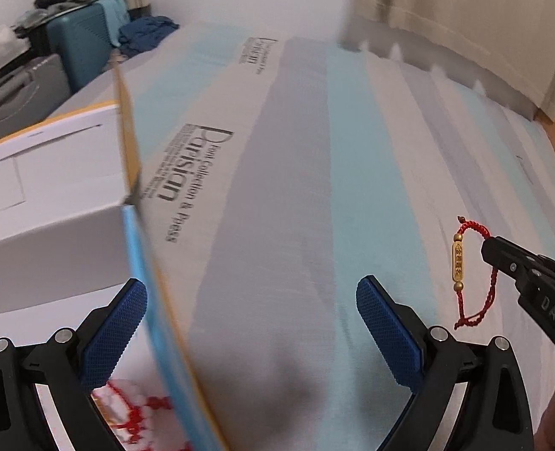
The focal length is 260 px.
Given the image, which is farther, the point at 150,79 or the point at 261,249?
the point at 150,79

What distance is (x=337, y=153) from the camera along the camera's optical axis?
18.25 inches

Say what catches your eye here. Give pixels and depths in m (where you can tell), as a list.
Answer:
- blue suitcase (83,38): 0.517 m
- striped bed cover (295,186): 0.393 m
- grey suitcase (11,101)
- open white box (19,254)
- red cord bracelet (480,293)

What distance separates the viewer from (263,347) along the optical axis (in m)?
0.245

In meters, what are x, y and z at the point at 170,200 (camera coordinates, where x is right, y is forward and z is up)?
(-0.149, 0.343, 0.034)

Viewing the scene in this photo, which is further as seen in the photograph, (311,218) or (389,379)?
(311,218)

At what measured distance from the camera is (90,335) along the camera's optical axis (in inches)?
2.44

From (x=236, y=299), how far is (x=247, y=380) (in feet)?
0.293

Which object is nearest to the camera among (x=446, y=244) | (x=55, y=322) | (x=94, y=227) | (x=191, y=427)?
(x=191, y=427)

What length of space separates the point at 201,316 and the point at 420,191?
1.380ft

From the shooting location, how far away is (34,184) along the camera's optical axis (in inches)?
11.37

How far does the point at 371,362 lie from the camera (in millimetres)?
245

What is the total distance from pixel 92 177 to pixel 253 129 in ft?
1.009

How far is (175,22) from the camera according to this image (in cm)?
82.1

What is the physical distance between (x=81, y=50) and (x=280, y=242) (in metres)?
0.911

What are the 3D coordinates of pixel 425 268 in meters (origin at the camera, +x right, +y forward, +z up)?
(0.210, 0.326, -0.063)

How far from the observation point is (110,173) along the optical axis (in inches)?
14.18

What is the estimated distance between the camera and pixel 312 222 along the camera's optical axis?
0.354 metres
